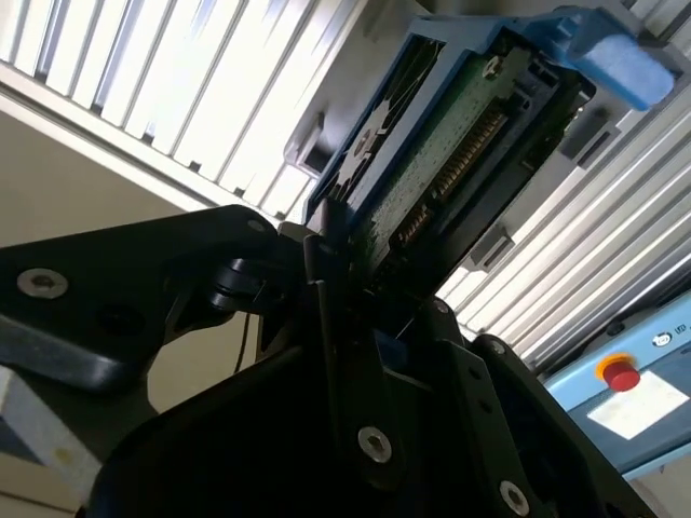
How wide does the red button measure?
28 millimetres
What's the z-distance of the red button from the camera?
398 millimetres
